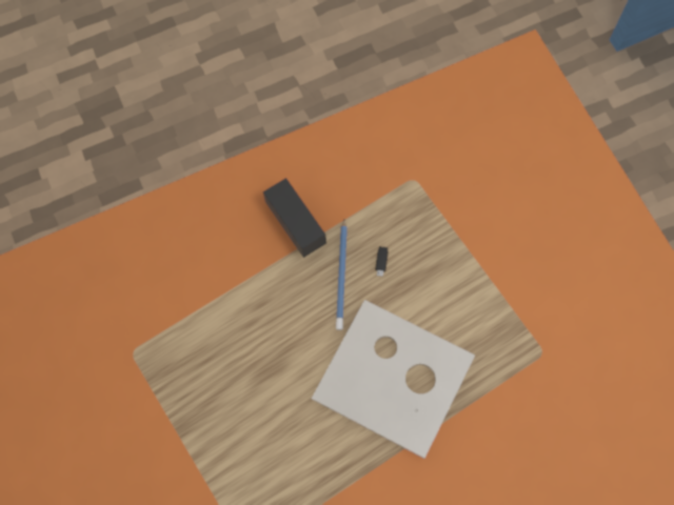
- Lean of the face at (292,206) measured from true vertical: 90°
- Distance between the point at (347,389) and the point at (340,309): 10.0 centimeters
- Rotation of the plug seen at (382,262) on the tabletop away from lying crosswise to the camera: 82°
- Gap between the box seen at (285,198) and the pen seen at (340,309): 1.7 centimeters
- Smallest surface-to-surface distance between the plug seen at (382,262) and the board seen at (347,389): 3.6 centimeters
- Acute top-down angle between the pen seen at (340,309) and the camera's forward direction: 6°
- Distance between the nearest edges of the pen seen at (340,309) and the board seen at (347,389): 0.7 centimeters
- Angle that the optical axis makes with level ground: 71°
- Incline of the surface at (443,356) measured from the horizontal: 0°
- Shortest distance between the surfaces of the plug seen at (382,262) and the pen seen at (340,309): 3.7 centimeters
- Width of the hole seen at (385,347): 2.9 centimeters
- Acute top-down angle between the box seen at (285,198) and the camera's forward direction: 30°
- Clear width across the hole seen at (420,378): 3.7 centimeters
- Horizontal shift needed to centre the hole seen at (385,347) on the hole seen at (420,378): 5.7 centimeters
